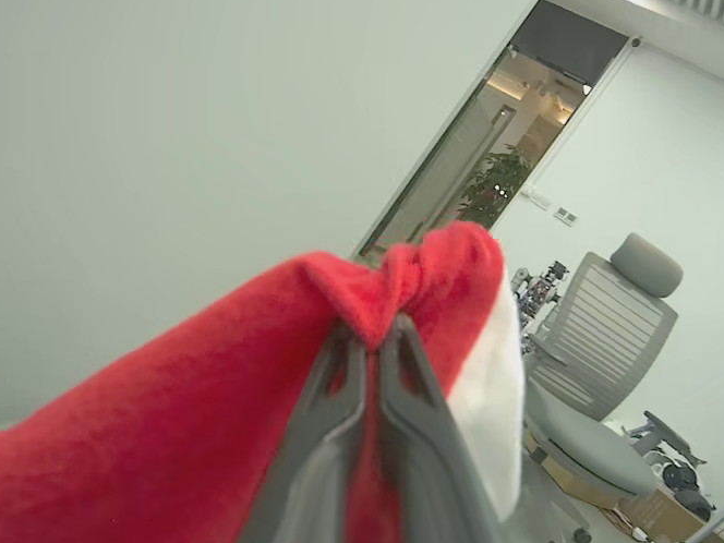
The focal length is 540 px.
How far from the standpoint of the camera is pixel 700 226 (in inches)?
125.22

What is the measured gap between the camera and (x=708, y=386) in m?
3.064

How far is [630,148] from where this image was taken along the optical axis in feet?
10.963

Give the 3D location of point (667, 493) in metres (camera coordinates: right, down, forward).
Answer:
(1.478, 1.071, 2.507)

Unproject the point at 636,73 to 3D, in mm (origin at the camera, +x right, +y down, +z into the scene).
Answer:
(1714, -1237, 3389)

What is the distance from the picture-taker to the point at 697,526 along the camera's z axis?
2430 millimetres

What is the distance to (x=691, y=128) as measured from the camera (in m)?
3.258

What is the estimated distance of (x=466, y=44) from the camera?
986mm

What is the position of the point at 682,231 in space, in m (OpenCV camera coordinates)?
(1.912, -0.238, 3.203)

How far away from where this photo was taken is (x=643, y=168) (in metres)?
3.305

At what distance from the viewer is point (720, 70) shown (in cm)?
317.7

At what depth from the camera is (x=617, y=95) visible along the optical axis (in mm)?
3406
